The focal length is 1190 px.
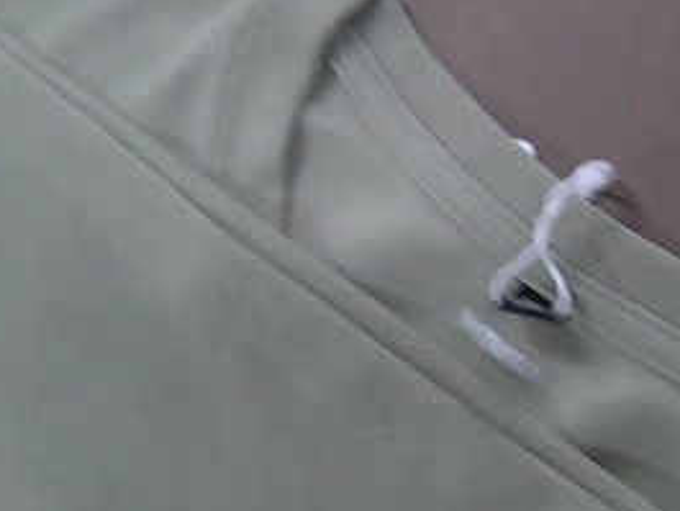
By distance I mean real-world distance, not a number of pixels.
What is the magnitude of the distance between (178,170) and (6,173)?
0.058 m

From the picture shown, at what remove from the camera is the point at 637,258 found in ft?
0.934

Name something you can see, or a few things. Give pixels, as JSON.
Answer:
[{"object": "white string tag", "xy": [540, 255]}]

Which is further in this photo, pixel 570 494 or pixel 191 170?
pixel 191 170

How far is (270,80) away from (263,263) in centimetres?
4.9

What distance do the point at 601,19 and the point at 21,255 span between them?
7.09 inches

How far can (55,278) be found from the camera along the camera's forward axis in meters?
0.355

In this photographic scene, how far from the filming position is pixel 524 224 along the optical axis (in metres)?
0.300

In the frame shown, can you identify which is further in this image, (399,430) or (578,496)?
(399,430)

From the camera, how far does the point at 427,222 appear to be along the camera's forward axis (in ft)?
1.018

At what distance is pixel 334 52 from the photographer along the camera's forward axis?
32.3 cm

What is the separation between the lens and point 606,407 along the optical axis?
28.4 centimetres

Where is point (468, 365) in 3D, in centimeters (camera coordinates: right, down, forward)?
(3.3, 2.8, 30.2)

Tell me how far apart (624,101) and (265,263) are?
0.343 feet

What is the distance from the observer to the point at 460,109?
0.310 m

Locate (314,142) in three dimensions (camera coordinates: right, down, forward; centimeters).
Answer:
(-0.7, -3.0, 32.2)

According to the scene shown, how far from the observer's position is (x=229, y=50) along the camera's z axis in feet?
1.099

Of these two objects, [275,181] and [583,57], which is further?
[275,181]
